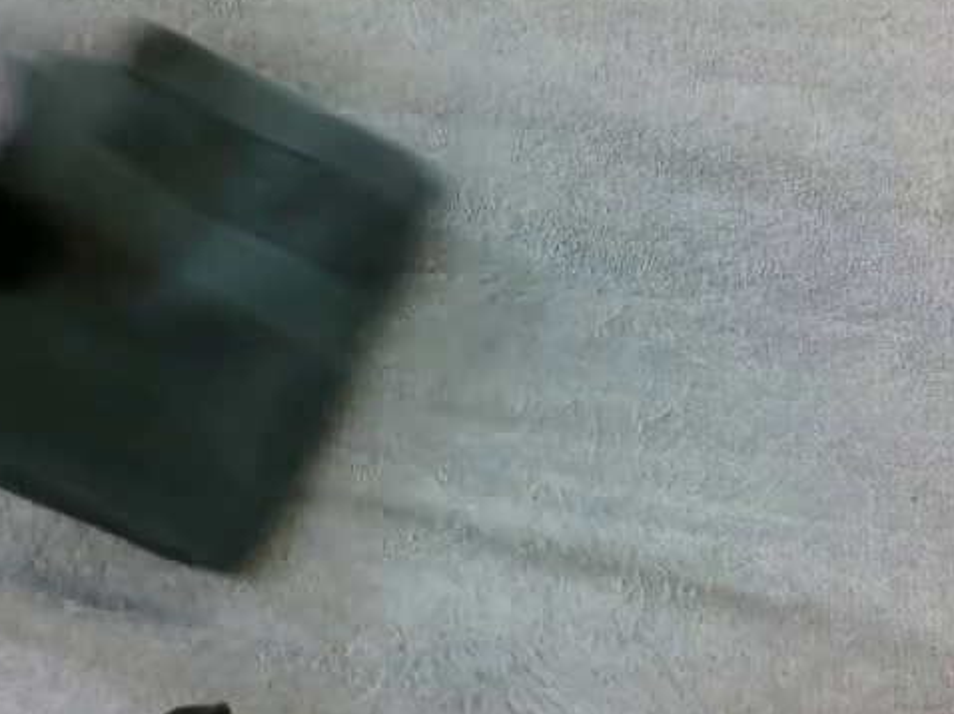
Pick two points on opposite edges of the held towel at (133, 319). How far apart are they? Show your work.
True size: about 18.2 cm
Edge pixels: (38, 502), (261, 76)
Size in the image = sqrt((261 - 38)^2 + (502 - 76)^2) = 481 px
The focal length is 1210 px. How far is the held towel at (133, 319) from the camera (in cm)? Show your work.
Distance = focal length * true size / size in the image = 1210 * 18.2 / 481 = 45.8 cm
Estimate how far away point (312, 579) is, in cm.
40.6
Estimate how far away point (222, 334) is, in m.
0.44
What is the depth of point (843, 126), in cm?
41.0
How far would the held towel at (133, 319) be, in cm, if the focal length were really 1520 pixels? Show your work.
Distance = focal length * true size / size in the image = 1520 * 18.2 / 481 = 57.5 cm
